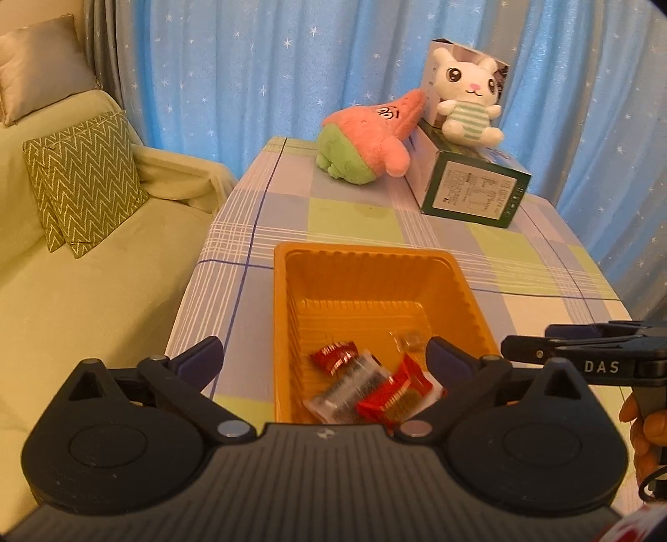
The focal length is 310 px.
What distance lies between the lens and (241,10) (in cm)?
68.4

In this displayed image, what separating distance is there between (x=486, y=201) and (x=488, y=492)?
57.2 cm

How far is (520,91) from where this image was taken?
64.5cm

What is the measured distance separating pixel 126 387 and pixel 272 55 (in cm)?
95.3

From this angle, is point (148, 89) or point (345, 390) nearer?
point (345, 390)

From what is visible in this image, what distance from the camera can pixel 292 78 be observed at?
30.92 inches

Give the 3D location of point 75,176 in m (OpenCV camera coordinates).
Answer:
(-0.759, -0.266, 0.689)

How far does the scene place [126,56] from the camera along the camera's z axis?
80.5 centimetres

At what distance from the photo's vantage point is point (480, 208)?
0.53m

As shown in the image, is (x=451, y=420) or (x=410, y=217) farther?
(x=410, y=217)

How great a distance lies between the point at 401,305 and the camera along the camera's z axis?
377mm

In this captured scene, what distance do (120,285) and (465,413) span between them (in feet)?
2.94

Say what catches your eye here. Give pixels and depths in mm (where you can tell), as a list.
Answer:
- clear packet [352, 388]
- white rabbit plush [467, 109]: 443 mm
- orange plastic tray [363, 251]: 341 mm
- green box [471, 194]: 509 mm
- zigzag cushion [84, 179]: 720 mm
- red packet [396, 392]: 244 mm

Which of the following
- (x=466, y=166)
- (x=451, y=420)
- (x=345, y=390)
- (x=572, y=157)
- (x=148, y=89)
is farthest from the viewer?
(x=148, y=89)

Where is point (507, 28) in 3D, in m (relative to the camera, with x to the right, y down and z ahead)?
(0.429, -0.556, 0.479)

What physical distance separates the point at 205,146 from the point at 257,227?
839 mm

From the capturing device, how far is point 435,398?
0.865 ft

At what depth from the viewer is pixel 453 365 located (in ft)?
0.35
